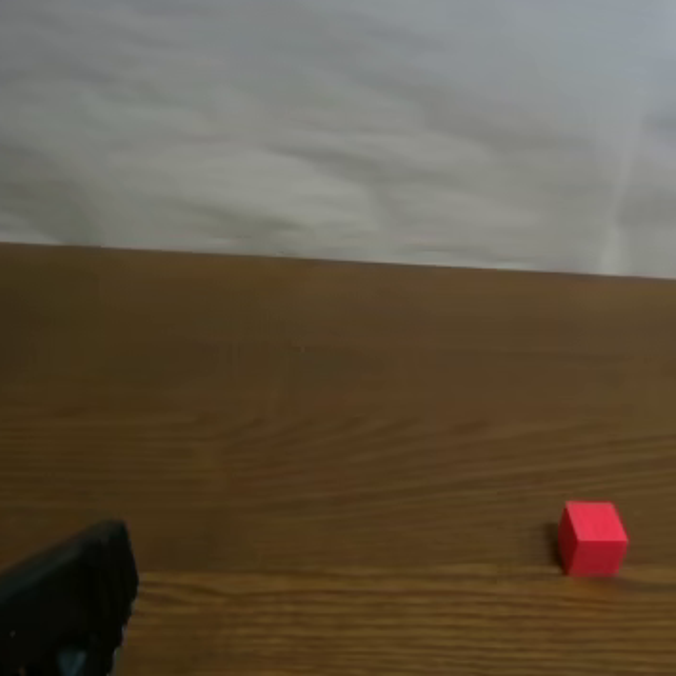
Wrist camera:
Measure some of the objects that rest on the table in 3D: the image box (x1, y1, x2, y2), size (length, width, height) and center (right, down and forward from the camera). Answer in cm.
- red cube: [558, 501, 628, 577]; [2.7, 2.3, 2.7]; [12.8, 10.6, 30.4] cm

